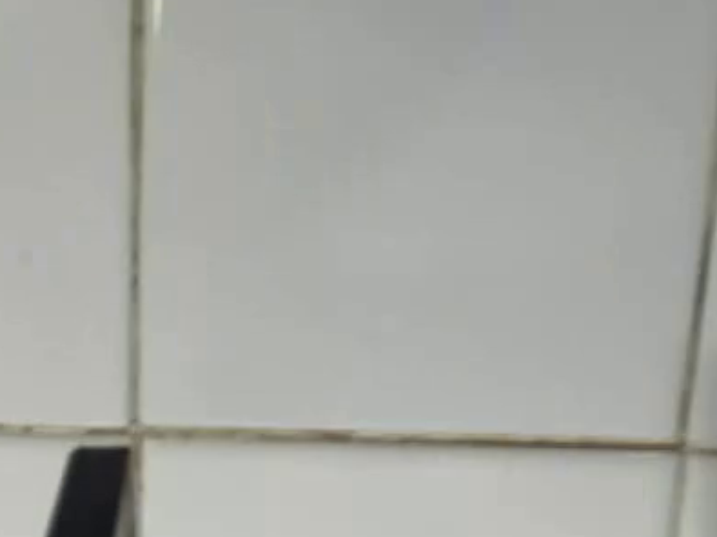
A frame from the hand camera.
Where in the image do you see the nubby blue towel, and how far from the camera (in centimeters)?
The camera can't see the nubby blue towel from here.
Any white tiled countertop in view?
yes
